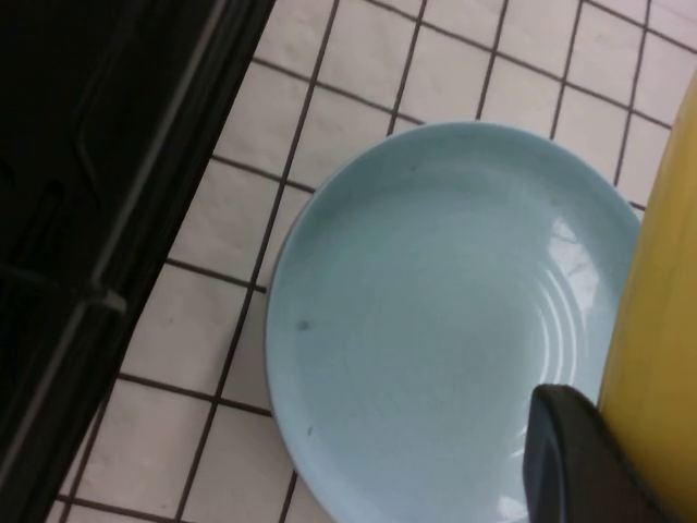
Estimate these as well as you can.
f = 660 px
Operator: The light blue plate at (436, 316) is how far from the camera?
Robot: The depth is 30.7cm.
Operator: From where the camera stands, is the spot at pixel (352, 406) or the spot at pixel (633, 168) closer?
Robot: Should be the spot at pixel (352, 406).
Operator: Report the depth value at the spot at pixel (578, 380).
Robot: The camera is 31.6cm from the spot at pixel (578, 380).
Operator: farther from camera: the spot at pixel (334, 349) or the spot at pixel (41, 494)?
Robot: Probably the spot at pixel (334, 349).
Operator: What's the 3D distance the spot at pixel (633, 168) to the light blue plate at (436, 316)?
Robot: Looks like 15.0cm.
Operator: Length of the straight line joining the spot at pixel (41, 494) and the spot at pixel (493, 365)?
Robot: Around 19.7cm, point to point.
